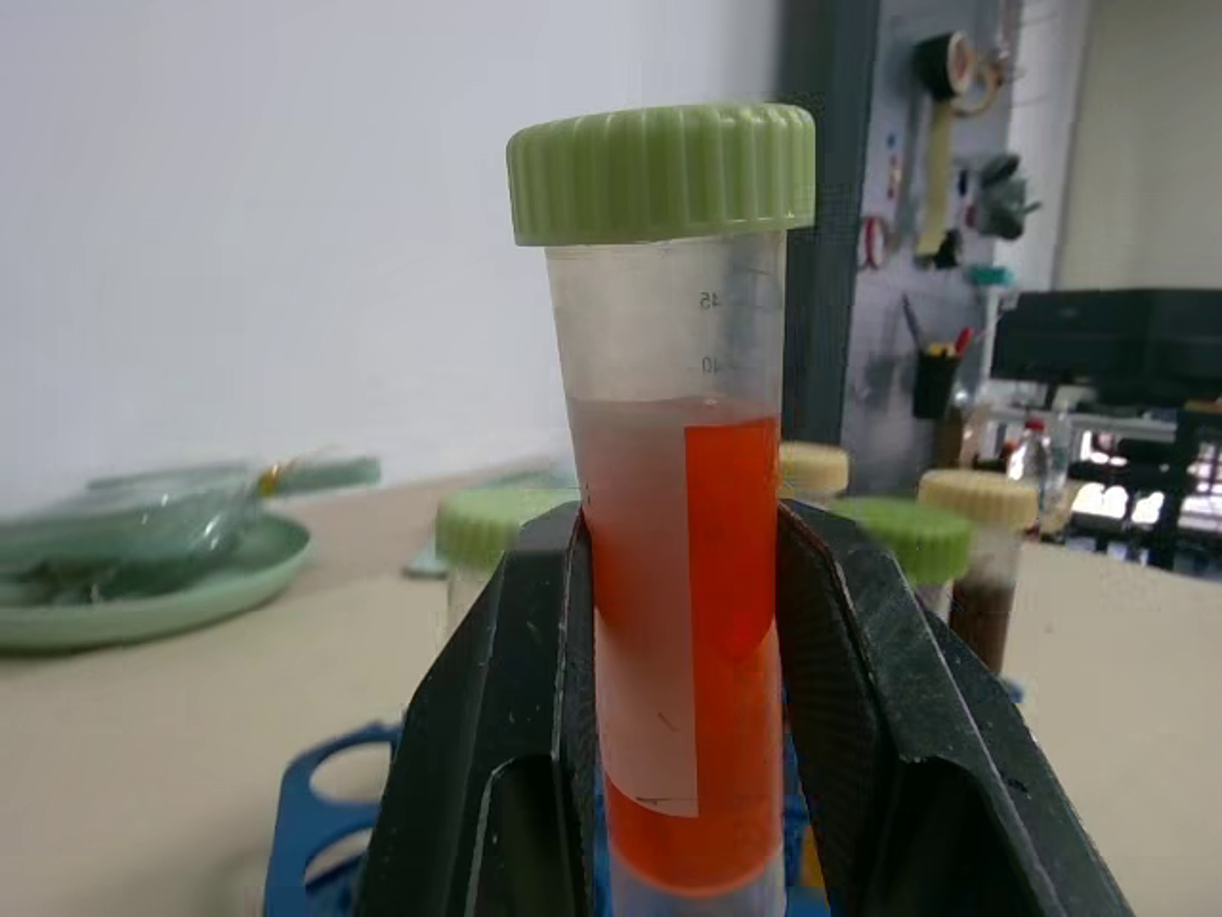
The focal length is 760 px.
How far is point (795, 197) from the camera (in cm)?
7.8
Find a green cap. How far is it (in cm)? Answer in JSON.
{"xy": [690, 170], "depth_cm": 7.1}
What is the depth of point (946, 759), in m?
0.057
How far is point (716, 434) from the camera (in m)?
0.083
